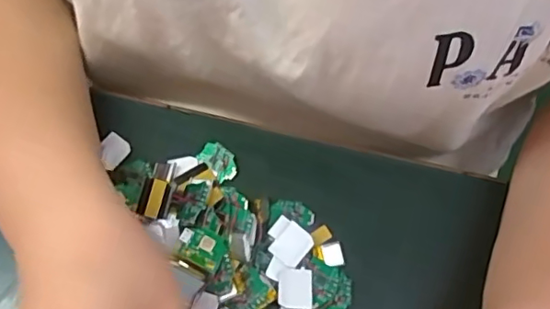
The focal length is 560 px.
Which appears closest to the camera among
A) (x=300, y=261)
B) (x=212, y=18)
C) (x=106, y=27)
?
(x=212, y=18)

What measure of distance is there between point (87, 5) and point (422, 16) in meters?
0.157

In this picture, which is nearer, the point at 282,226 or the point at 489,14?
the point at 489,14

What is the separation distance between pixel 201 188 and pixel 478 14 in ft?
0.552

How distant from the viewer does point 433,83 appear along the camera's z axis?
0.252m

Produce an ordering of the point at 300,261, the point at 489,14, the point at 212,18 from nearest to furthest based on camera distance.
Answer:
the point at 489,14 → the point at 212,18 → the point at 300,261

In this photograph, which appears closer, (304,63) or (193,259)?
(304,63)

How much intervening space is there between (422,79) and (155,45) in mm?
130

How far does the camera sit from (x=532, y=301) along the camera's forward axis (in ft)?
0.782

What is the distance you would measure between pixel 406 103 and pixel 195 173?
0.131 metres

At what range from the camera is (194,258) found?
296 mm

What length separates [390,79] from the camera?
0.249 meters

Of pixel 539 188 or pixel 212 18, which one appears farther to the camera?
pixel 539 188

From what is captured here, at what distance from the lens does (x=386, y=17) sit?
0.222 m

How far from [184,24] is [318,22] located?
62 mm

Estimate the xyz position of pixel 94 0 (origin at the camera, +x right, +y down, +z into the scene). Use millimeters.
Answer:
(-85, -72, 263)

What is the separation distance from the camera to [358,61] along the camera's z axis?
242 mm

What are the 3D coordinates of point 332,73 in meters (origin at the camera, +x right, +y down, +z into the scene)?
(0.026, -0.037, 0.252)

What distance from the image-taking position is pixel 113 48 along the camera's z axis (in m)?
0.298

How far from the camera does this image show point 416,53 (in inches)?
9.26

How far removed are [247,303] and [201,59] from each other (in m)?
0.130

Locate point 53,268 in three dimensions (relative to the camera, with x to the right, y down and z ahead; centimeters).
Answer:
(-8.8, 4.5, 22.2)

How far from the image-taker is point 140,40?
0.278 metres
